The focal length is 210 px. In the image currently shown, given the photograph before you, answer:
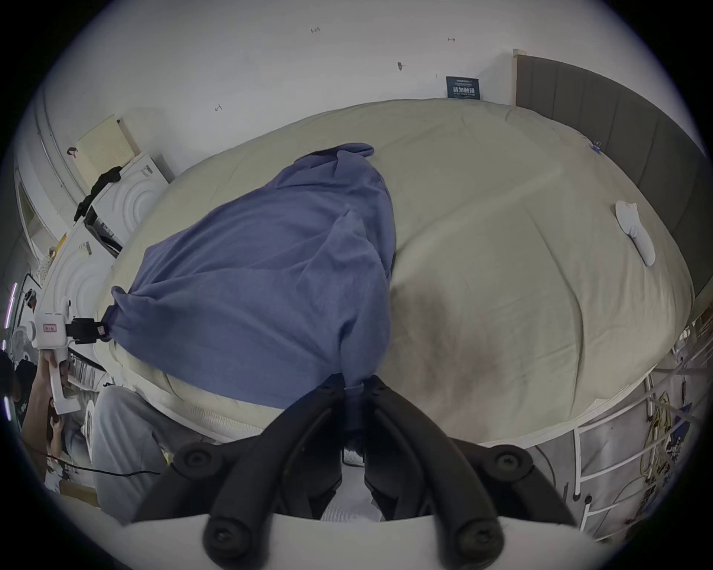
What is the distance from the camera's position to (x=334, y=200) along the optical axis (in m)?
0.260

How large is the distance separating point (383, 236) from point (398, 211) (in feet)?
0.178

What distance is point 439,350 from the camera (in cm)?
15.6

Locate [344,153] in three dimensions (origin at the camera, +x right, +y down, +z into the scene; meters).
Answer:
(-0.019, -0.209, 0.293)

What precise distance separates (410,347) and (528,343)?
0.106 m

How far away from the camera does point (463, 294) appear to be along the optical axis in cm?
17.6

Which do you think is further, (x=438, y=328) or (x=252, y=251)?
(x=252, y=251)

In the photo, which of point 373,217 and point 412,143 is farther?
point 412,143

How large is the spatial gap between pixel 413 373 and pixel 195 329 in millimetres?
241

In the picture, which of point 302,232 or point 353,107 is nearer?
point 302,232

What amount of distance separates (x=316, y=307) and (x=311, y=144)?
49.1cm

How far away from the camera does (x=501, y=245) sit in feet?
0.632

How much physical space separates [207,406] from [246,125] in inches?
51.38

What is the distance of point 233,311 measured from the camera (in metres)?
0.196

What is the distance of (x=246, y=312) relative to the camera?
0.193 metres

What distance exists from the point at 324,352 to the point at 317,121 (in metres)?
0.849

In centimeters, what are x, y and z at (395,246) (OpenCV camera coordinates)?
(4.1, -4.1, 21.9)

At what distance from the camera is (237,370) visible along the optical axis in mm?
172

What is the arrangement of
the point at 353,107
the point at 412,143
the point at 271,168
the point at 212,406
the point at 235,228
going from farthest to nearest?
the point at 353,107
the point at 271,168
the point at 412,143
the point at 235,228
the point at 212,406

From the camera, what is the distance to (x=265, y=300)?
195 mm

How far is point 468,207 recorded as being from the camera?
230 mm

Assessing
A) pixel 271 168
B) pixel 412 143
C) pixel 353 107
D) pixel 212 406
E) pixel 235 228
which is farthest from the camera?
pixel 353 107

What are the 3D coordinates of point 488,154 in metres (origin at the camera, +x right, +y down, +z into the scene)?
(0.245, -0.243, 0.292)
